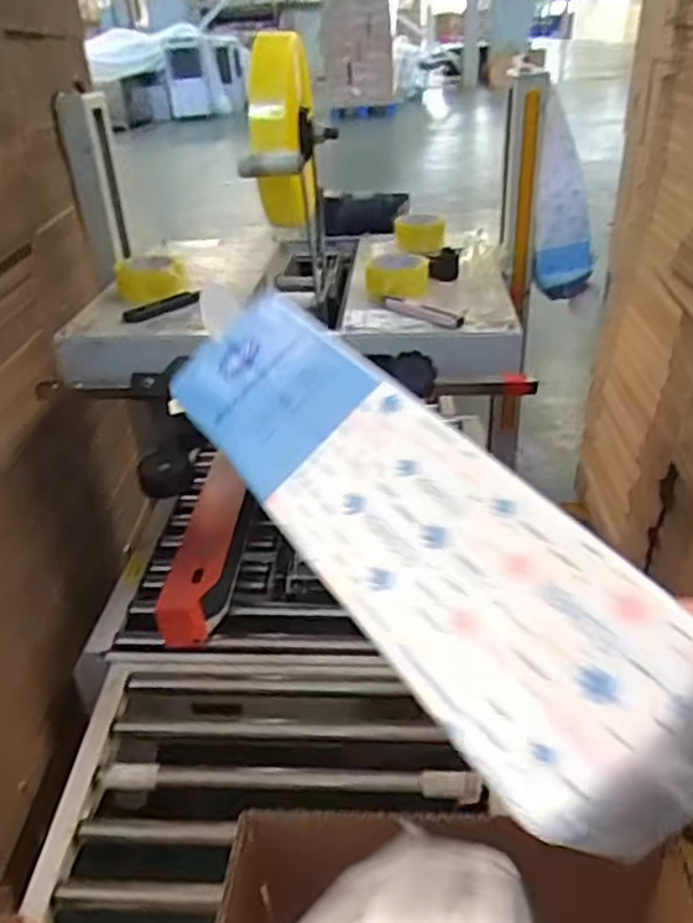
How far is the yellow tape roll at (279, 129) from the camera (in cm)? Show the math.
Edges: (281, 30), (281, 227)
Actual size ≈ 28.8 cm
Size in the image = 227 - 30 = 197 px
Focal length ≈ 720 px
Depth = focal length · actual size / size in the image = 720 · 28.8 / 197 = 105.3 cm
